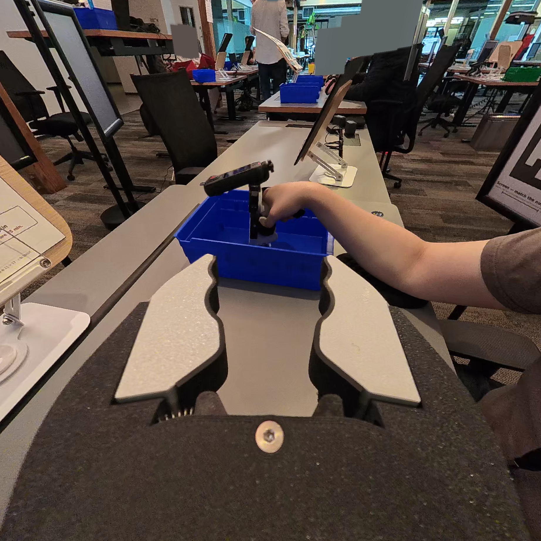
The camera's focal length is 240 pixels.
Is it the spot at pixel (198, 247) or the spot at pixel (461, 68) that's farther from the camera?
The spot at pixel (461, 68).
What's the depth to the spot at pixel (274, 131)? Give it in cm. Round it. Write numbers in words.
One hundred fifty-one centimetres.
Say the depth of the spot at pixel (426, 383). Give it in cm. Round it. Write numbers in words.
Six centimetres.
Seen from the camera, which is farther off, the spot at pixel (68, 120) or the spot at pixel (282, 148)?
The spot at pixel (68, 120).
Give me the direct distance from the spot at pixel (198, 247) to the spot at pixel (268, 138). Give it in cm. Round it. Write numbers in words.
One hundred twenty-one centimetres.
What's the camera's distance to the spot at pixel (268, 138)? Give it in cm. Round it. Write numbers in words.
One hundred thirty-nine centimetres.
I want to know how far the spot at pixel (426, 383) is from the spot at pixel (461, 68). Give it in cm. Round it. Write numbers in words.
Five hundred eighty-three centimetres.
